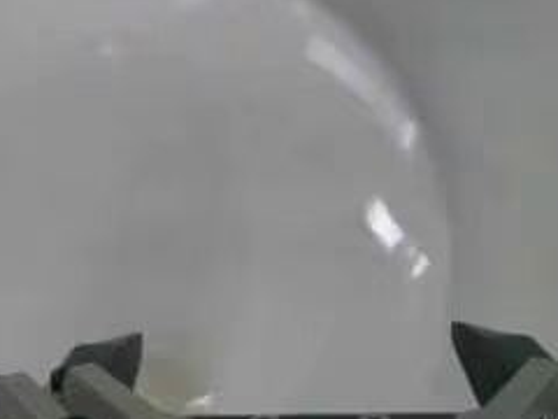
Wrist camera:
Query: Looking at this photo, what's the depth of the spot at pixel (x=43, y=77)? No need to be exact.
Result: 36 centimeters
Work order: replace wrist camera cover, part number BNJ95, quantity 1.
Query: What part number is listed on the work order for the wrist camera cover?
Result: The part number listed is BNJ95.
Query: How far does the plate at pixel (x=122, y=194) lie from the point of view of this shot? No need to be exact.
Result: 38 centimeters
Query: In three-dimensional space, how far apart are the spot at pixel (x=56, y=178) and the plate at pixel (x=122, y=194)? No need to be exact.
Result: 3 centimeters
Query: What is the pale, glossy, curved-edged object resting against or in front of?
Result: It is in front of a plain grey surface.
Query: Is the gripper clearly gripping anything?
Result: No, its two fingers are spread wide apart and no clear grip can be seen.
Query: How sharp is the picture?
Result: It is blurry and low in detail.
